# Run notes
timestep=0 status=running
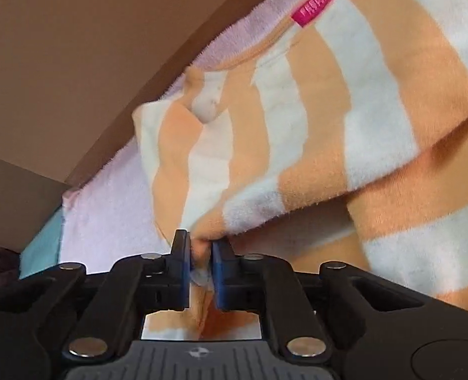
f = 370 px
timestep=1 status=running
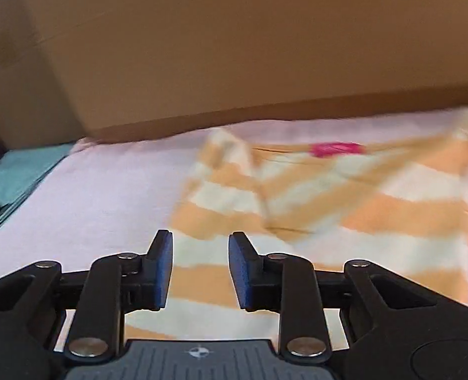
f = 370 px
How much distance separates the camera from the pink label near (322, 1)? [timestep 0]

19.0 centimeters

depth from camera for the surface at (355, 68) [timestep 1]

31.4 centimeters

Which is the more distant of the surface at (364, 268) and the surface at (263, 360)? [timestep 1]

the surface at (364, 268)

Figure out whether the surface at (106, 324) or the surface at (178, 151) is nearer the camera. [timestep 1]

the surface at (106, 324)

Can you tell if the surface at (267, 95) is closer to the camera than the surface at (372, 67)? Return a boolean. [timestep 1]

false

